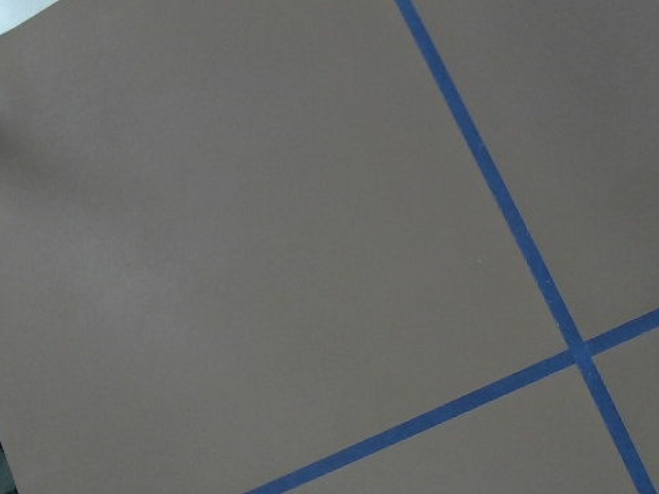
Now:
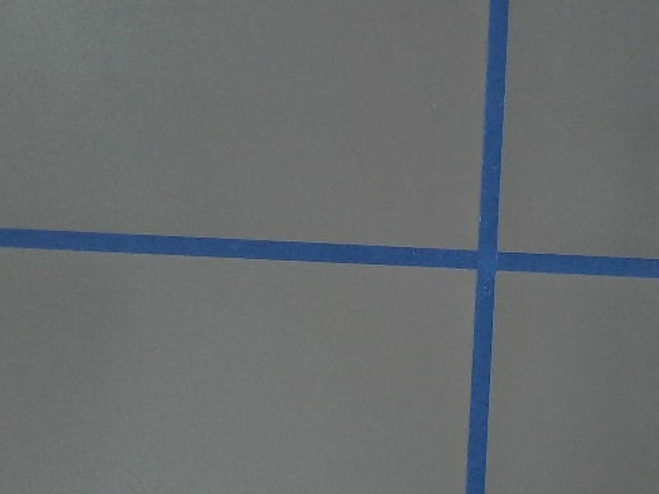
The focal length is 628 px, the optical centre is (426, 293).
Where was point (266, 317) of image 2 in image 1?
[430, 476]
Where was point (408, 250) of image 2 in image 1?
[515, 373]
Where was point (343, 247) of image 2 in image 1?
[464, 394]
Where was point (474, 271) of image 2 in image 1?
[575, 366]
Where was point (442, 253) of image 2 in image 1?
[542, 362]
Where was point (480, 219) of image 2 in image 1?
[558, 323]
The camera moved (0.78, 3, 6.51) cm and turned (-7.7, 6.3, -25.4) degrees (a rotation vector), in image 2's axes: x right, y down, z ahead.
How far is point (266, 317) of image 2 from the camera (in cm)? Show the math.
In image 1: (430, 476)
Lens distortion: small
With the camera's turn undone = (430, 476) rotated by (7.7, -6.3, 25.4) degrees = (304, 361)
Parallax in y = 361 - 317 = 44 px
Pixels from centre = 361 - 293 = 68 px
Depth = (focal length * move down - pixels from centre * move ahead) / parallax = (628 * 3 - 68 * 6.51) / 44 = (1884 - 442.68) / 44 = 1441.32 / 44 = 32.8 cm
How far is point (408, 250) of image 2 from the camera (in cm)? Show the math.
In image 1: (515, 373)
Lens distortion: small
With the camera's turn undone = (515, 373) rotated by (7.7, -6.3, 25.4) degrees = (423, 305)
Parallax in y = 305 - 250 = 55 px
Pixels from centre = 305 - 293 = 12 px
Depth = (focal length * move down - pixels from centre * move ahead) / parallax = (628 * 3 - 12 * 6.51) / 55 = (1884 - 78.12) / 55 = 1805.88 / 55 = 32.8 cm
